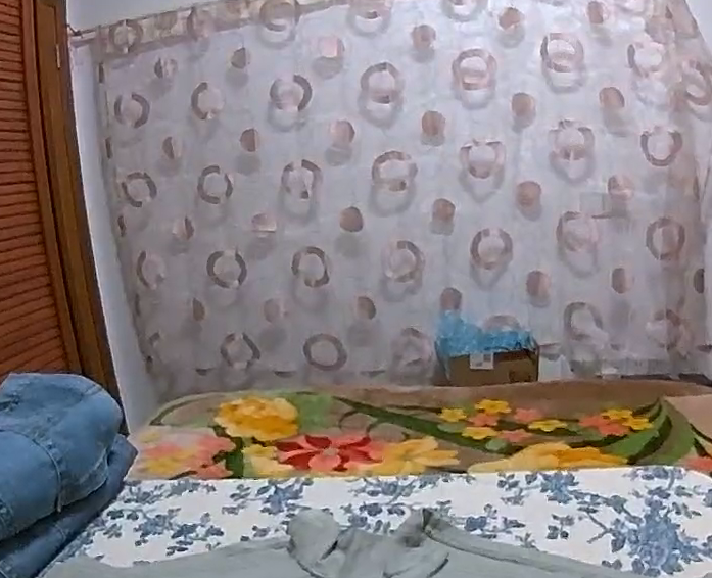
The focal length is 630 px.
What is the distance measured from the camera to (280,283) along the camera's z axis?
2.266m

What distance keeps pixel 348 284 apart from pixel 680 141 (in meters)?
1.247

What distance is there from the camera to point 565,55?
199.6cm

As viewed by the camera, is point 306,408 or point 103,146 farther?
point 103,146

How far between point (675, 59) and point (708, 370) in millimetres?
1074

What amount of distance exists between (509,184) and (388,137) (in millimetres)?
426

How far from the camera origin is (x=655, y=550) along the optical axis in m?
0.325

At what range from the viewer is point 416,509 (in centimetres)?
40.7

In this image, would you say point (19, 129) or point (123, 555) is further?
point (19, 129)

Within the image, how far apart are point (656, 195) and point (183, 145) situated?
5.384 feet

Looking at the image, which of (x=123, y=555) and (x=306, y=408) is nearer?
(x=123, y=555)

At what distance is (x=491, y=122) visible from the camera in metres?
2.081

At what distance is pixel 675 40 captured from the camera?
1.897 m

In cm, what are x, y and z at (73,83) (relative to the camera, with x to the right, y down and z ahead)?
(-110.3, -88.8, 233.5)

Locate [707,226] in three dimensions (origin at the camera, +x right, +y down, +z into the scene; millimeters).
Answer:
(1176, -276, 1958)

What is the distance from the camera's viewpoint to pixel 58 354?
1.356 metres

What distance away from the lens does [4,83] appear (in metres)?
1.241

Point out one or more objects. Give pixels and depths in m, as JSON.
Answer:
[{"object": "curtain", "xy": [409, 174], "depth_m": 2.149}, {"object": "blanket", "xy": [460, 434], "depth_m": 1.239}]
